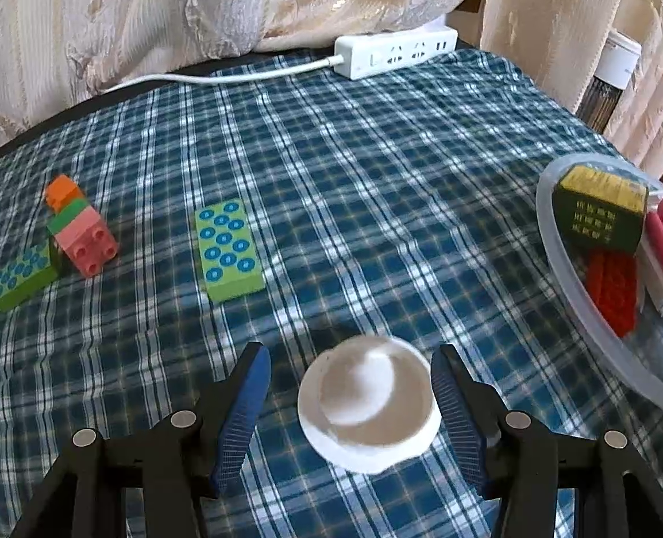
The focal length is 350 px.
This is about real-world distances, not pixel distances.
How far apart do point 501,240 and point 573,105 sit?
1.506 feet

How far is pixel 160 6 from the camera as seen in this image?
263 mm

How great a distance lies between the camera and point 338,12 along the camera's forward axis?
336 millimetres

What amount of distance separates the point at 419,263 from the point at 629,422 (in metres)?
0.167

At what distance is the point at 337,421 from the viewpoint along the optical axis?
13.4cm

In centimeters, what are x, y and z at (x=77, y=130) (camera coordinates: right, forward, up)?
(-29.1, 30.2, 15.3)

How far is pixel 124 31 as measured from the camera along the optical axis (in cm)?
28.1

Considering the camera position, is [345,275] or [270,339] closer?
[270,339]

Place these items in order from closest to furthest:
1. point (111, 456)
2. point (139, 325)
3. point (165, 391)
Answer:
point (111, 456), point (165, 391), point (139, 325)

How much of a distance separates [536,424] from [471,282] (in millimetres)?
131

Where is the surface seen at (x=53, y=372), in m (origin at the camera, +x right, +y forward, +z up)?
(-0.162, 0.152, -0.061)

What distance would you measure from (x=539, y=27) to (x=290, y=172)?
50.2cm

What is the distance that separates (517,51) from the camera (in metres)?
0.453

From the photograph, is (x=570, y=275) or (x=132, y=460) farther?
(x=570, y=275)

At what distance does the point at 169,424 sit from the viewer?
7.7 centimetres

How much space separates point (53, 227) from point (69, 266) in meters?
0.032

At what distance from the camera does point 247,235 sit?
0.194 m

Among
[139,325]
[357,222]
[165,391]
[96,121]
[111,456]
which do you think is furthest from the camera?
[96,121]

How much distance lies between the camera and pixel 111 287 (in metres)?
0.188

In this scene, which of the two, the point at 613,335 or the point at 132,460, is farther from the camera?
the point at 613,335

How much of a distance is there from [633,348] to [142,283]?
0.314 metres

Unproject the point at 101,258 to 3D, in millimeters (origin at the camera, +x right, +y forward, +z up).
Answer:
(-148, 192, 5)

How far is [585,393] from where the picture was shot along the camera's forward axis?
15.0 cm
